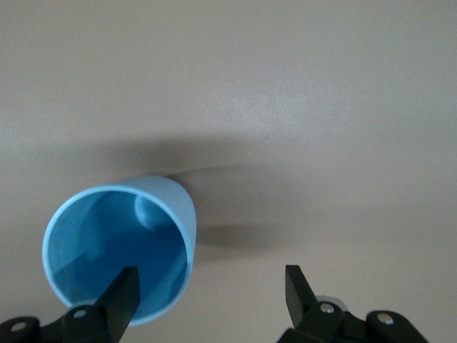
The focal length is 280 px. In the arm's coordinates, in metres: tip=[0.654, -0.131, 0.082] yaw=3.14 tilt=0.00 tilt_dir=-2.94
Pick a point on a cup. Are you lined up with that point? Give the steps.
Cup: pixel (137, 221)
Going straight down, the gripper lands at: (216, 233)
Gap right in the picture ≈ -0.067 m
Gap up in the picture ≈ 0.011 m
Picture right, in the arm's axes = (cos(yaw), sin(yaw)) = (cos(3.14), sin(3.14)) = (-1.000, 0.002)
Picture up, in the arm's axes = (-sin(yaw), cos(yaw)) = (-0.002, -1.000)
Move = gap right * picture right + gap up * picture up = -0.067 * (-1.000, 0.002) + 0.011 * (-0.002, -1.000) = (0.067, -0.011) m
Target = tip + move = (0.654, -0.131) + (0.067, -0.011) = (0.721, -0.142) m
Distance to move = sqrt(0.067^2 + (-0.011)^2) = 0.068 m
Lined up (within 0.02 m)? 0.068 >= 0.02, so no
